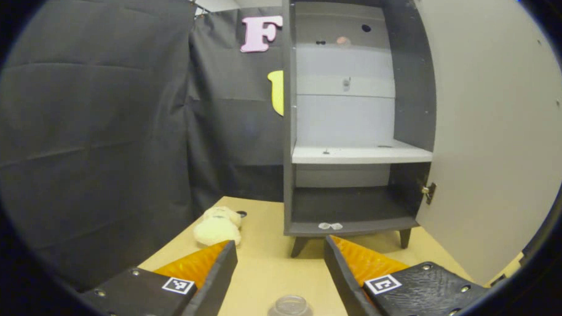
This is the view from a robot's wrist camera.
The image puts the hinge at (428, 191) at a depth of 38.5 cm.
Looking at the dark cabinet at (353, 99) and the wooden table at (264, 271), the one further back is the dark cabinet.
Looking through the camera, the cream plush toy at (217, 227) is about 54.3 cm away.
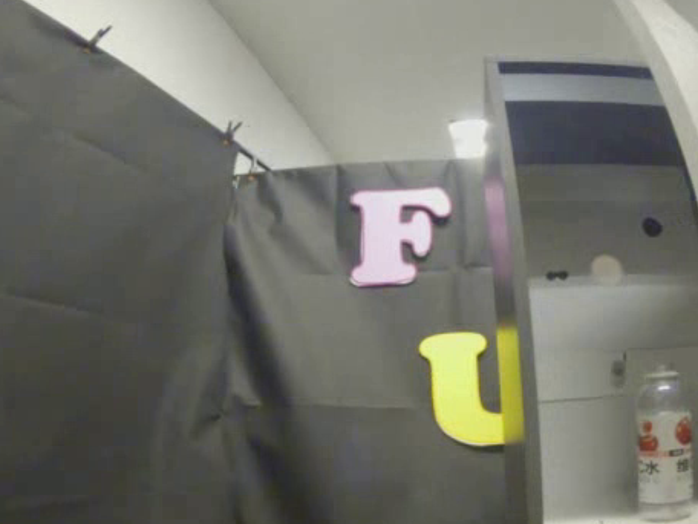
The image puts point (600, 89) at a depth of 58.2 cm.
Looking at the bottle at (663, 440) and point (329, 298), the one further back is point (329, 298).
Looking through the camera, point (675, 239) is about 74.5 cm away.
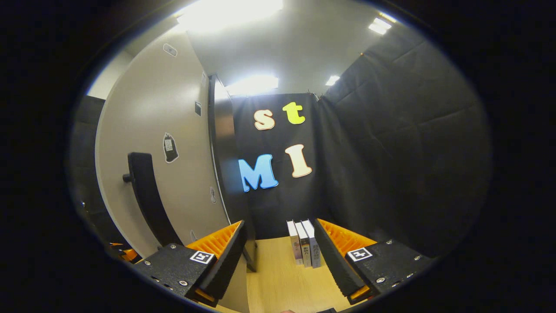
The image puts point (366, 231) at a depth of 60.2 cm.
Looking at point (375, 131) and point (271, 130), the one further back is point (271, 130).
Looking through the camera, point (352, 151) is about 79.9 cm away.
